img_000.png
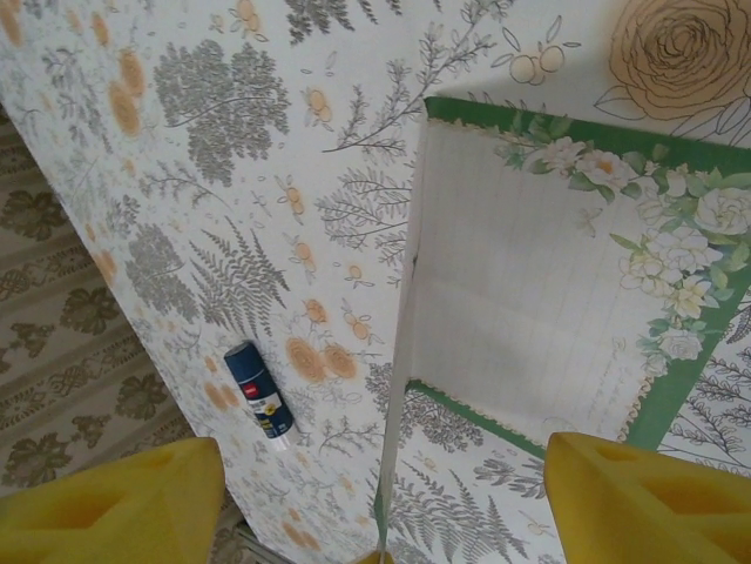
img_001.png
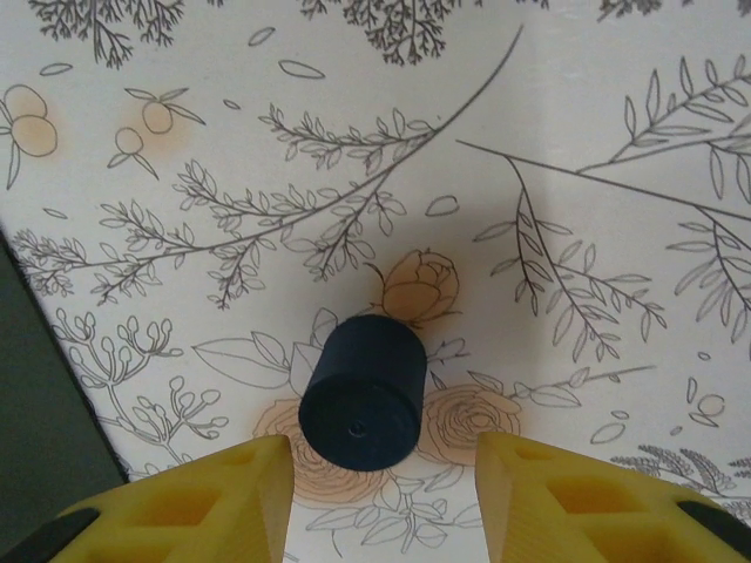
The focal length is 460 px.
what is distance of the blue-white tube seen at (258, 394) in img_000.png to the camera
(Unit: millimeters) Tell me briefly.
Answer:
Maybe 383 mm.
